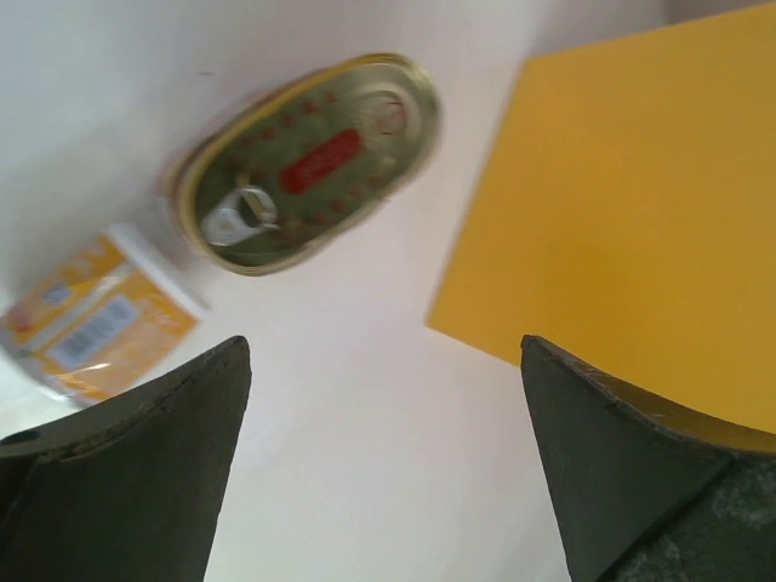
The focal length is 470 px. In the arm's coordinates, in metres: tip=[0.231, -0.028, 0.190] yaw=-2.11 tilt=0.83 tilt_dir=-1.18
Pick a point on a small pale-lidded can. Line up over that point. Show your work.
Small pale-lidded can: pixel (308, 160)
Going straight down, the gripper lands at: (227, 263)
Error right in the image ≈ 0.023 m
Error up in the image ≈ 0.061 m
Image right, in the arm's axes = (cos(yaw), sin(yaw)) = (cos(-2.11), sin(-2.11)) = (-0.513, -0.858)
Image up, in the arm's axes = (-sin(yaw), cos(yaw)) = (0.858, -0.513)
Move = error right × image right + error up × image up = 0.023 × (-0.513, -0.858) + 0.061 × (0.858, -0.513) = (0.041, -0.051) m
Target = tip + move = (0.231, -0.028) + (0.041, -0.051) = (0.272, -0.079) m
Length of the move = √(0.041² + (-0.051)²) = 0.065 m
Lined up already (within 0.02 m)? 0.065 ≥ 0.02, so no
